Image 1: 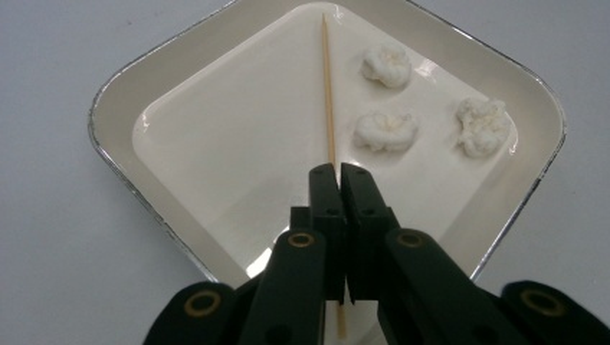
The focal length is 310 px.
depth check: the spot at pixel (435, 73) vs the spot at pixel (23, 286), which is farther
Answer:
The spot at pixel (435, 73).
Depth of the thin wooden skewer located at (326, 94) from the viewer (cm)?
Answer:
14.5 cm.
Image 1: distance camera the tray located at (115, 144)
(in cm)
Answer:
12.1 cm.
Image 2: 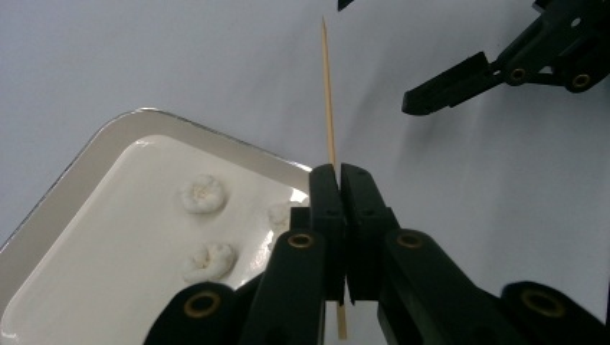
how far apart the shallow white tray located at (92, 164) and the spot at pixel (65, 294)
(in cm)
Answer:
7.0 cm.
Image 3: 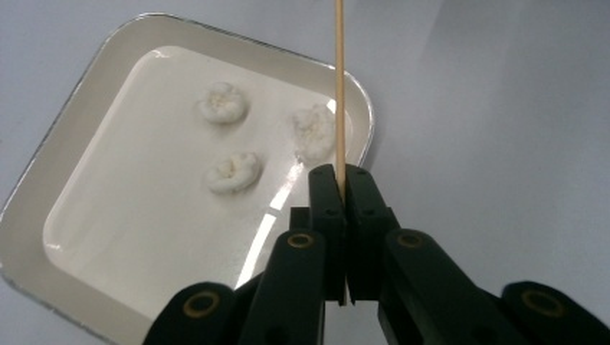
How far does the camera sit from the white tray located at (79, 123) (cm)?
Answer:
16.3 cm.
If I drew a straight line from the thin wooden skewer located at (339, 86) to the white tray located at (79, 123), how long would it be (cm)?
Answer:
14.3 cm.
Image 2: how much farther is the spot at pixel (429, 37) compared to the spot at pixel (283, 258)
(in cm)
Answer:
15.6 cm.
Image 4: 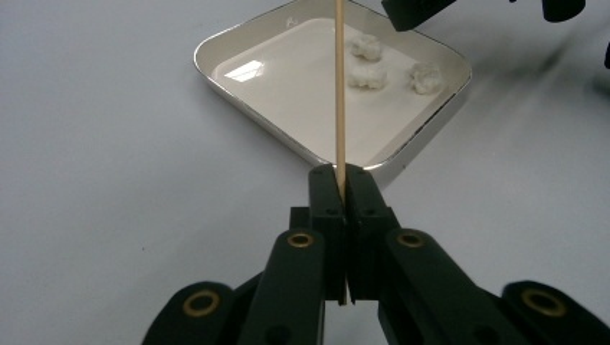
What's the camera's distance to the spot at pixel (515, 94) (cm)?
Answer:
22.8 cm.
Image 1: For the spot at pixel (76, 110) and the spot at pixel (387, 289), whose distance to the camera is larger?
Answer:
The spot at pixel (76, 110).
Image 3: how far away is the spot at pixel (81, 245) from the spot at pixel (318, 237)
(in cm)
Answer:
14.6 cm.
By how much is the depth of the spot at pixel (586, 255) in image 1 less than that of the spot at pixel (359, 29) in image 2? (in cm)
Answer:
11.0 cm.
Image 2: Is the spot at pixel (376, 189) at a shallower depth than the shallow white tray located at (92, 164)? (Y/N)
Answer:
Y.
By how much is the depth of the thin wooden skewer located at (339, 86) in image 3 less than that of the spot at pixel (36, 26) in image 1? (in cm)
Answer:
5.9 cm.
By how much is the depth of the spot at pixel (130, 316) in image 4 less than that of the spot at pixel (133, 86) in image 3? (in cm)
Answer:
5.2 cm.
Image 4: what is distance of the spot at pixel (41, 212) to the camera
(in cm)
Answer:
14.7 cm.
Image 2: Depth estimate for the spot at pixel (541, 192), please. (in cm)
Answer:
17.2 cm.
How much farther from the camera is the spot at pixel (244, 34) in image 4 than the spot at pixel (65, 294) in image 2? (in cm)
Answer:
6.9 cm.
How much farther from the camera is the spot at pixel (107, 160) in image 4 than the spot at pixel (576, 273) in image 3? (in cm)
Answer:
3.8 cm.
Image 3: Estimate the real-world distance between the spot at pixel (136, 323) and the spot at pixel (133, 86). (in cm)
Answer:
12.3 cm.
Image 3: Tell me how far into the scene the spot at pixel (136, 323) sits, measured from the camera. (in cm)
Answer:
14.1 cm.
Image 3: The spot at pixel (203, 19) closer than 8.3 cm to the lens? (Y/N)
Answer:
N.
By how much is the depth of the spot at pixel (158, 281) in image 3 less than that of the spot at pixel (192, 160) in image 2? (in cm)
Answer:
3.8 cm.
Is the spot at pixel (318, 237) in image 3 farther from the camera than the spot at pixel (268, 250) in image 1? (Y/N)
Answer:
N.
